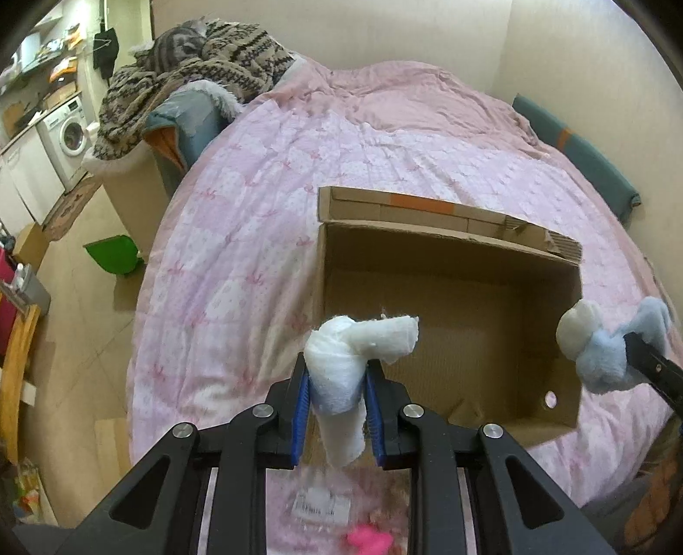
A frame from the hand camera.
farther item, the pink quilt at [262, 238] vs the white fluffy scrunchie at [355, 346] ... The pink quilt
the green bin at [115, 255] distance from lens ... 76 centimeters
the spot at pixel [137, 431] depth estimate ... 21 centimeters
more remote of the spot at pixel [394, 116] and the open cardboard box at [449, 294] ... The spot at pixel [394, 116]
